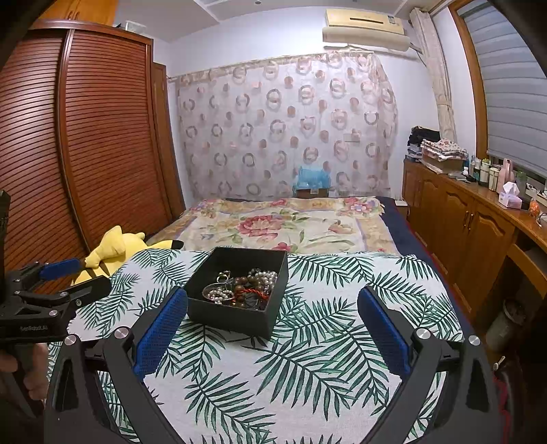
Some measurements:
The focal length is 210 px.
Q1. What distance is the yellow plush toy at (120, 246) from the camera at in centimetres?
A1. 63.9

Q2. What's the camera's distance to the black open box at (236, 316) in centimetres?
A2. 24.0

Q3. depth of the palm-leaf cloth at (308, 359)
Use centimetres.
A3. 21.6

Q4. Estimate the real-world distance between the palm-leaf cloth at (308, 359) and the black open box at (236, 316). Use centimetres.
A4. 10.2

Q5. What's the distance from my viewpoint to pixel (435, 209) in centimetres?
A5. 127.3

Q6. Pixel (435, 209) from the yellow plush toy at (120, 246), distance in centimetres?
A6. 195.8

